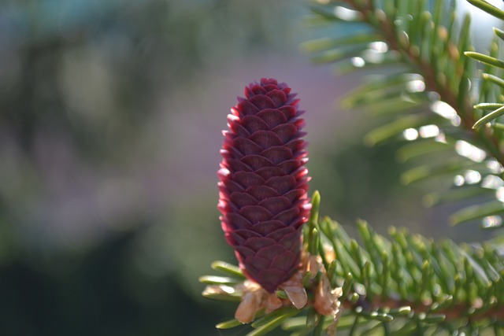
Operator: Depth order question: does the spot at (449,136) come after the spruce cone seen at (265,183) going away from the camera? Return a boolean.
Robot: True
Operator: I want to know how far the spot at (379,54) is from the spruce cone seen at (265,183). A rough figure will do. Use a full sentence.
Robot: The 3D distance between the spot at (379,54) and the spruce cone seen at (265,183) comes to 74 mm.
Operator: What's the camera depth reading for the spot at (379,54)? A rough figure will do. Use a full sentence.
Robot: Looking through the camera, the spot at (379,54) is about 236 mm away.
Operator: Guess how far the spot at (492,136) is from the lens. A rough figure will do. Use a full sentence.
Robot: Relative to the camera, the spot at (492,136) sits at a depth of 207 mm.
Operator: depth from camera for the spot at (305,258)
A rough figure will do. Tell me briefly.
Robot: The spot at (305,258) is at a depth of 189 mm.
